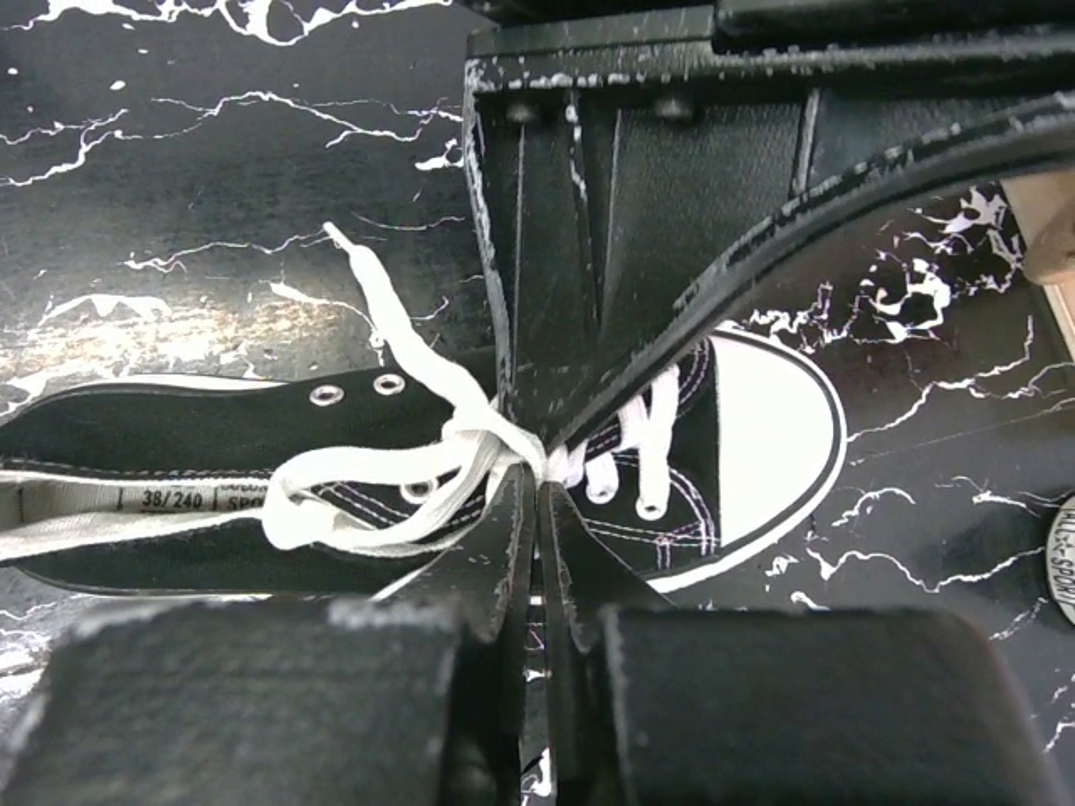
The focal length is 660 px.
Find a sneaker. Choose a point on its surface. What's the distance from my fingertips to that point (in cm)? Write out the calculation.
Where the fingertips would meet: at (536, 495), depth ≈ 14.9 cm
Sneaker: at (94, 496), depth ≈ 14.7 cm
Ahead = object depth - fingertip depth = 14.7 - 14.9 = -0.2 cm
Right of the fingertips ≈ -10.0 cm
Down from the fingertips ≈ 0.0 cm
Total distance = √(ahead² + right² + down²) = √((-0.2)² + (-10.0)² + 0.0²) = 10.0 cm
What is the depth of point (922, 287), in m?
0.284
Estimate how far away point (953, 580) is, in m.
0.266
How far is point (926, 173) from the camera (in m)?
0.087
